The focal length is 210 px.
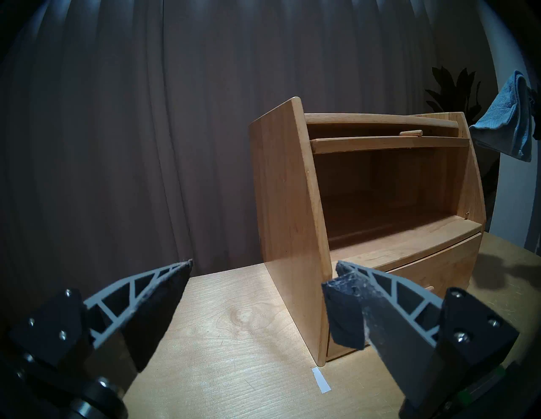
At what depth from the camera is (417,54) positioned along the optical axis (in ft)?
3.805

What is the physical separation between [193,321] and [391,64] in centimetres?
165.9

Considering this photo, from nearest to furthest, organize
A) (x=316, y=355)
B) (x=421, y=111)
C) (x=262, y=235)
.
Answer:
(x=316, y=355) → (x=262, y=235) → (x=421, y=111)

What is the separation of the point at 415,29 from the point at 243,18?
126.1 centimetres

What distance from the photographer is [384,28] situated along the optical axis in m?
1.060

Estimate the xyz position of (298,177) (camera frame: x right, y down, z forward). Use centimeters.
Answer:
(4.3, -4.3, 28.2)

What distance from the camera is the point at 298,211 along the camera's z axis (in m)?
0.300

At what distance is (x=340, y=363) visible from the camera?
298 millimetres

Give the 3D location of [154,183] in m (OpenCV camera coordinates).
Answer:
(-0.542, -0.118, 0.947)

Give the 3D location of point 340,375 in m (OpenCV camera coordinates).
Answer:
(0.113, 0.258, 0.278)

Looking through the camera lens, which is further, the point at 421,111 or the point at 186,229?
the point at 421,111

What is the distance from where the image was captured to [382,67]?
1.120 metres

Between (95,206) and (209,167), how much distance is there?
59.2cm

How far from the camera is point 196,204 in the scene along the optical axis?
1.032 metres

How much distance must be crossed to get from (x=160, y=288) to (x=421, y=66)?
189.2 cm

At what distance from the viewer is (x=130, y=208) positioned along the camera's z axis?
944 millimetres

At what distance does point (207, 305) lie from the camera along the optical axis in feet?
1.484

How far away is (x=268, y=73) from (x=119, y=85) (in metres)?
0.718

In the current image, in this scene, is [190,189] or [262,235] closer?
[262,235]

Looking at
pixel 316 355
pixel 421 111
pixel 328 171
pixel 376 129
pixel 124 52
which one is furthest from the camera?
pixel 421 111

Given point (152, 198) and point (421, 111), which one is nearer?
point (152, 198)

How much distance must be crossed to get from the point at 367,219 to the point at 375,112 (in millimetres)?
1055

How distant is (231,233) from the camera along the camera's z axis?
44.00 inches
